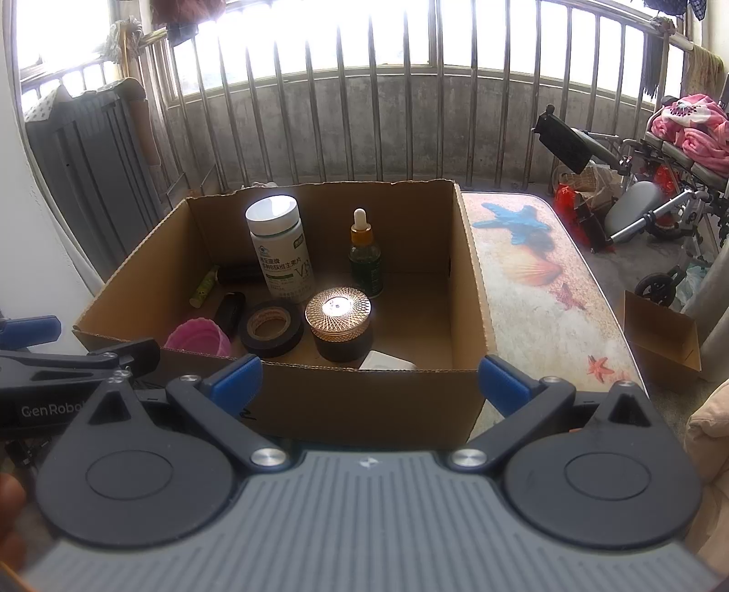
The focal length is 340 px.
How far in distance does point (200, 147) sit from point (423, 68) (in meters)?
1.299

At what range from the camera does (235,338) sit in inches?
13.20

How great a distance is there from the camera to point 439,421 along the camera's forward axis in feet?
0.650

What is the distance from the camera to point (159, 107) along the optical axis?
1.539 metres

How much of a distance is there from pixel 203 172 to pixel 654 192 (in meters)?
2.156

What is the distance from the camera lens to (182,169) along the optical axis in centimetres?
177.5

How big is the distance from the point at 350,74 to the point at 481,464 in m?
1.647

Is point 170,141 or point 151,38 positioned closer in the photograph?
point 151,38

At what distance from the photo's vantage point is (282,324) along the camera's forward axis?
34.5 centimetres

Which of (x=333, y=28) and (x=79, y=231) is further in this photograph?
(x=333, y=28)

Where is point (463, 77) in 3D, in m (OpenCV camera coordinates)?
(0.421, -0.914, 1.301)

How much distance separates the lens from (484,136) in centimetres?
147.4

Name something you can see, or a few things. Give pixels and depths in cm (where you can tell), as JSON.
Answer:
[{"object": "pink cup", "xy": [200, 339], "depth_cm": 31.8}, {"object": "open cardboard box", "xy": [469, 283]}, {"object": "gold lid", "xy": [339, 323], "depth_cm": 28.6}, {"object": "small cardboard box", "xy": [660, 342]}, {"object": "white pill bottle", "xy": [280, 251], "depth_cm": 32.4}, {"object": "black tape roll", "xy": [271, 328], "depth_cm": 34.2}]

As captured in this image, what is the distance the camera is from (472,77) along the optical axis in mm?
1289

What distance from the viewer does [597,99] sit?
1201 mm

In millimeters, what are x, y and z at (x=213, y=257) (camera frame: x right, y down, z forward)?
(-203, -29, 411)

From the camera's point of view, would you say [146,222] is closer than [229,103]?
Yes

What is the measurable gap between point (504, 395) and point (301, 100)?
169.8 centimetres
